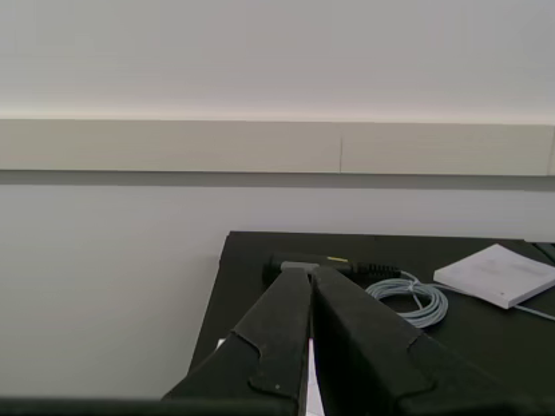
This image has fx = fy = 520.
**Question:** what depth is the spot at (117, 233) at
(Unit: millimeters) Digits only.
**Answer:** 1140

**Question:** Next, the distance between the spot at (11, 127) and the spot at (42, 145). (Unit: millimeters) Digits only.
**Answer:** 69

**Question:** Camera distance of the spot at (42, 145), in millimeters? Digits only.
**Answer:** 1042

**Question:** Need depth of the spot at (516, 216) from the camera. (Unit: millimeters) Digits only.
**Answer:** 1163

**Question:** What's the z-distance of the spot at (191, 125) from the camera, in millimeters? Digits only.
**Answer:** 1035

